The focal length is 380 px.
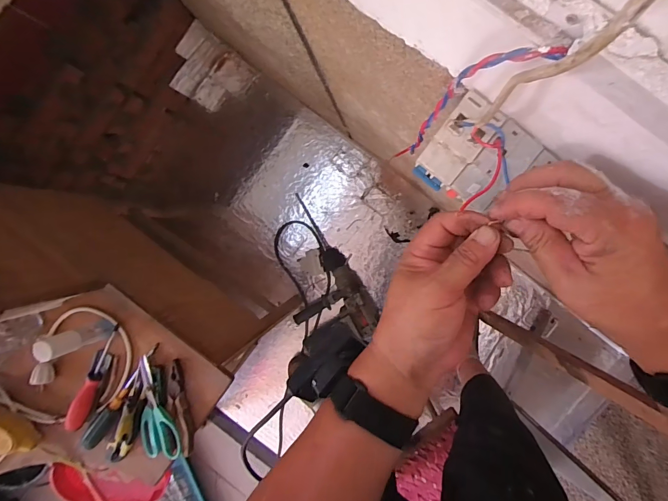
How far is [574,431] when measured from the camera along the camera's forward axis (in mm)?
980

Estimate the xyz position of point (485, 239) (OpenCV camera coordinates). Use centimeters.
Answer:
(11.0, -0.8, 26.2)

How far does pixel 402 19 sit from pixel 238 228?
1.012m

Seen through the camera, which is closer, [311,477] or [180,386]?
[311,477]

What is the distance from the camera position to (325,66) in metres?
0.577

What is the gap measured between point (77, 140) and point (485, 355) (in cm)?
123.5

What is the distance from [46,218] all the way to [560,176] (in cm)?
92.8

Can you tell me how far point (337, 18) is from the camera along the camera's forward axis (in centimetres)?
37.1

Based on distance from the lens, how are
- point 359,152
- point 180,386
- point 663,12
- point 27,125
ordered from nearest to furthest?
point 663,12, point 180,386, point 27,125, point 359,152

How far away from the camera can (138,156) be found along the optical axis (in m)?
1.191

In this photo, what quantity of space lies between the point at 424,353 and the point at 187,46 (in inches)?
41.94

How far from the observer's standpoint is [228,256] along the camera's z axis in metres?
1.230

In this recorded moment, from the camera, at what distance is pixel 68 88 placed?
88.1cm

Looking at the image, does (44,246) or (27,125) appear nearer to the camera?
(44,246)

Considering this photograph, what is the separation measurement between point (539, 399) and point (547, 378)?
0.235ft

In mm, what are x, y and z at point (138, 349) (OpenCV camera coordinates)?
(-339, 174, 699)

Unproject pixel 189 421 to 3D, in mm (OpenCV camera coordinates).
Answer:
(-249, 301, 690)

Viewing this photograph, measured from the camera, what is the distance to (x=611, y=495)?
749mm

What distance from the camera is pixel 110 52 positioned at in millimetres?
901

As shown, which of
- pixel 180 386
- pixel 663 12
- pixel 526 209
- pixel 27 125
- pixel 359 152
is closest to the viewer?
pixel 663 12

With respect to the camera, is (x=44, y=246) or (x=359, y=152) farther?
(x=359, y=152)

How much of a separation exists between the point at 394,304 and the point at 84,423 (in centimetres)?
71.4

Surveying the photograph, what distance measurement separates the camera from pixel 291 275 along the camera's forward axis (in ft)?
3.817
